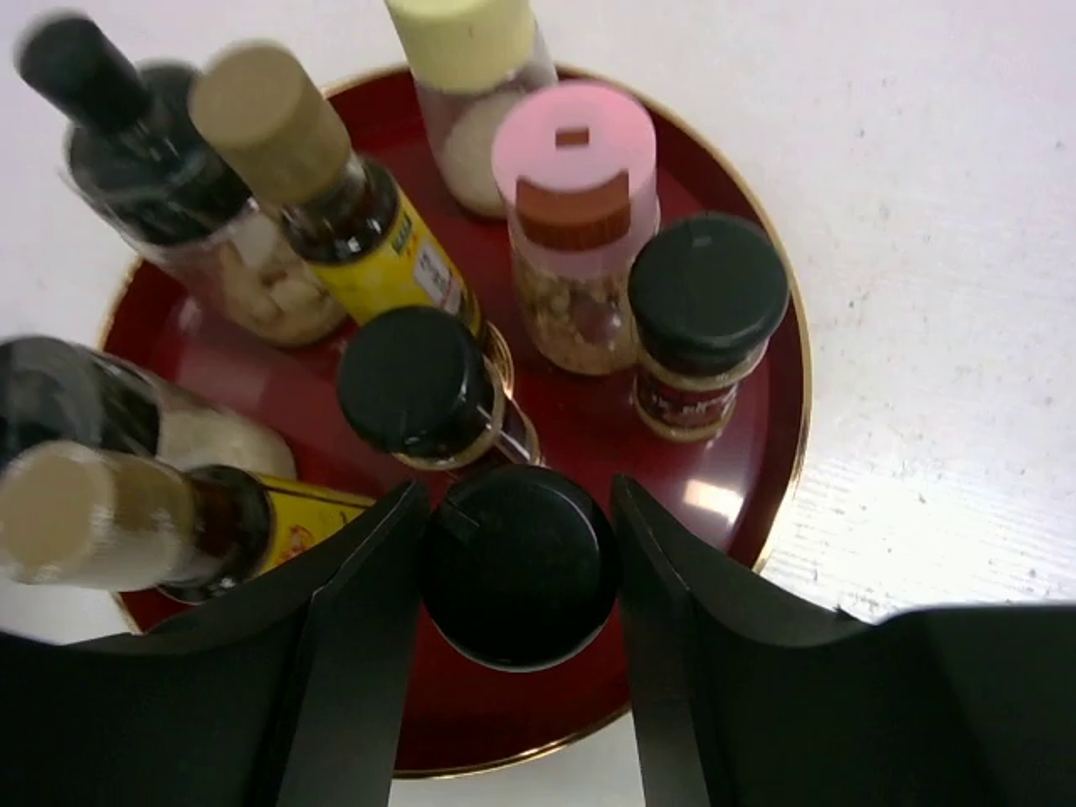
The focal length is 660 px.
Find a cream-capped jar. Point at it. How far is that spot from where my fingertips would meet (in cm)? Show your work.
Where the fingertips would meet: pixel (518, 495), depth ~ 14.9 cm
Cream-capped jar: pixel (476, 51), depth ~ 21.9 cm
Forward = object depth - fingertip depth = 21.9 - 14.9 = 7.0 cm
Right of the fingertips ~ -1.6 cm
Down from the fingertips ~ -13.9 cm
Straight-line distance = sqrt(forward**2 + right**2 + down**2) = sqrt(7.0**2 + (-1.6)**2 + (-13.9)**2) = 15.6 cm
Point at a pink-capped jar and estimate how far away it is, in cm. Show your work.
Pixel: (577, 143)
Opposite edges: (509, 231), (657, 224)
Span in pixels = sqrt((657 - 509)**2 + (231 - 224)**2) = 148 px
Actual span ~ 4.5 cm
Distance = focal length * actual span / span in pixels = 660 * 4.5 / 148 = 20.1 cm
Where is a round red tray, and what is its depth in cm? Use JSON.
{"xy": [473, 718], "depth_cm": 24.8}
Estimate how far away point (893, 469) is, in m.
0.253
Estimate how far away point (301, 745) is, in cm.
7.2
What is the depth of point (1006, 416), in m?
0.252
